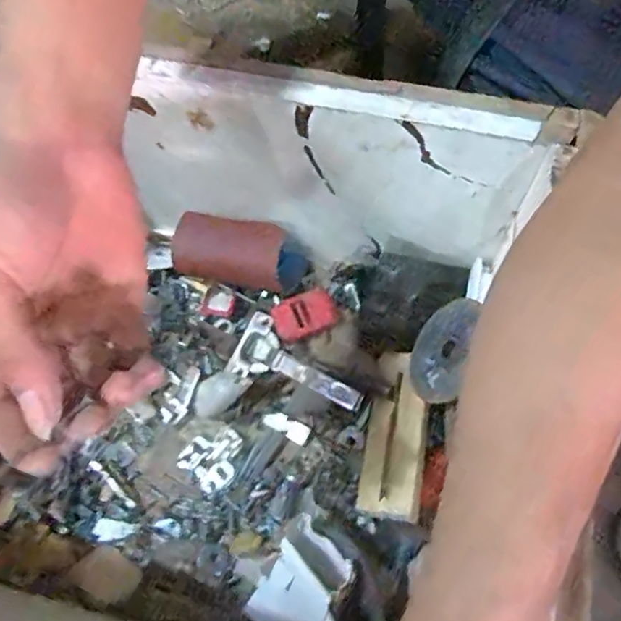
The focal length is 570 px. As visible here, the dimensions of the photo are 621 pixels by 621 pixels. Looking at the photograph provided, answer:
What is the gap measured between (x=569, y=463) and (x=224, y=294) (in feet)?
1.16

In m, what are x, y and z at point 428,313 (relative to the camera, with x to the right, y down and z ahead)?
(0.100, 0.002, 0.481)

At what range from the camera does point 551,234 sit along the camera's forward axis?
258mm

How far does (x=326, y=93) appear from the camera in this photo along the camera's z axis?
0.36 meters

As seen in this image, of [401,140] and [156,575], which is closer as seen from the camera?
[401,140]

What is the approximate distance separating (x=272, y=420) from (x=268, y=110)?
263 mm

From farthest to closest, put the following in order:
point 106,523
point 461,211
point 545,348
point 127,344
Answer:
point 106,523 > point 461,211 > point 127,344 > point 545,348

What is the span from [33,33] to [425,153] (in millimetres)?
235

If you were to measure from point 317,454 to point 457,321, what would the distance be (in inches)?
6.43

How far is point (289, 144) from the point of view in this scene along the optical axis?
397 millimetres

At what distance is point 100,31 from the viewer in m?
0.25

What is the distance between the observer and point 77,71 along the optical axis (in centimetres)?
24.0

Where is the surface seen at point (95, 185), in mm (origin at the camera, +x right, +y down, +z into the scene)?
(-90, -53, 240)

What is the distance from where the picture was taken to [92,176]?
0.781 feet

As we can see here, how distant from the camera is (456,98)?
1.173ft

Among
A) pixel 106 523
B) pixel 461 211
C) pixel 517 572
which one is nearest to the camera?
pixel 517 572

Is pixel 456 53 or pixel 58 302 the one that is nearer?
pixel 58 302

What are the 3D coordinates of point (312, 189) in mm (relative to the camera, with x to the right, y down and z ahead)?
(2, -94, 438)

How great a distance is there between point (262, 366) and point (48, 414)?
270 millimetres

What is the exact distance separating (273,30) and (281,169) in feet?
1.40

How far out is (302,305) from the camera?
496 millimetres

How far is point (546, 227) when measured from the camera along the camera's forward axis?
0.26 metres

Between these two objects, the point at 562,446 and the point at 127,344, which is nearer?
the point at 562,446
